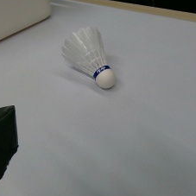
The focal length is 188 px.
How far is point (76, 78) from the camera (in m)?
0.263
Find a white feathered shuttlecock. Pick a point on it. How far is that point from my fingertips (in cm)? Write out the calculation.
Where the fingertips would meet: at (104, 108), depth ≈ 11.2 cm
White feathered shuttlecock: at (90, 59), depth ≈ 23.8 cm
Forward = object depth - fingertip depth = 23.8 - 11.2 = 12.6 cm
Right of the fingertips ≈ -0.8 cm
Down from the fingertips ≈ -5.5 cm
Total distance = √(forward² + right² + down²) = √(12.6² + (-0.8)² + (-5.5)²) = 13.8 cm
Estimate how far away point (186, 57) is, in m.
0.271
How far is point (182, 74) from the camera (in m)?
0.242
